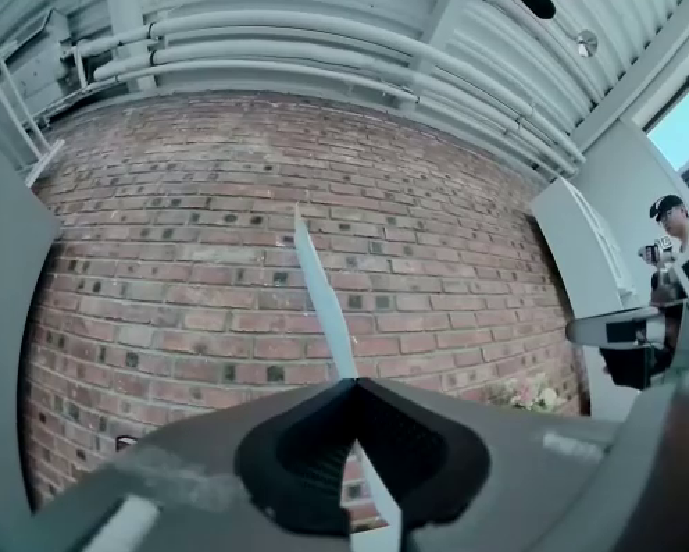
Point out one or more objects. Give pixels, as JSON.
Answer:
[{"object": "sheet", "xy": [325, 305]}]

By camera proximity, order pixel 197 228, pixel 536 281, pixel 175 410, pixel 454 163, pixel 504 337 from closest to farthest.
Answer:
pixel 175 410
pixel 197 228
pixel 504 337
pixel 536 281
pixel 454 163

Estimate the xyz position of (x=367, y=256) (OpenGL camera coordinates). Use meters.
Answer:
(0.067, 0.057, -0.607)

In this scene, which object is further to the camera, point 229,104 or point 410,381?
point 229,104

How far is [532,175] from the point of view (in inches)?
54.58

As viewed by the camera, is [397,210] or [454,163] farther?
[454,163]

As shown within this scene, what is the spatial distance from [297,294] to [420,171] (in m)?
0.78

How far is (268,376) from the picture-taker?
0.42 m

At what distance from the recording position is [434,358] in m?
0.53

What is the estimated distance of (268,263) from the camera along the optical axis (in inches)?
20.82

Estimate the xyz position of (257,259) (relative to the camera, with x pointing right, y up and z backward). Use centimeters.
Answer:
(-22.8, 4.3, -52.6)

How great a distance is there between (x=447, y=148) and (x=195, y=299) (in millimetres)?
1423

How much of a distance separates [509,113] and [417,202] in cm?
119.3

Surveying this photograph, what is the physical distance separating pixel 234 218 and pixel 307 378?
1.565 feet

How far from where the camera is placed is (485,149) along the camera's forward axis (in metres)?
1.26

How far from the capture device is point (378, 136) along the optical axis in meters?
0.91

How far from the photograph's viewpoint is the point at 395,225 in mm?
681

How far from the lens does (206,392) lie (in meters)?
0.38
